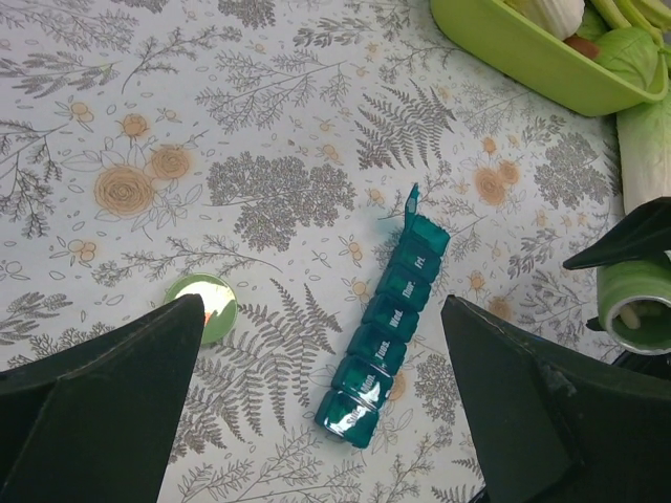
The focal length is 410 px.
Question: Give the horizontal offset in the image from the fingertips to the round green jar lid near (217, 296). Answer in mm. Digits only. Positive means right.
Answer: -75

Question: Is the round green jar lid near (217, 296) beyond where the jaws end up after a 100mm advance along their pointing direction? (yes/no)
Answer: No.

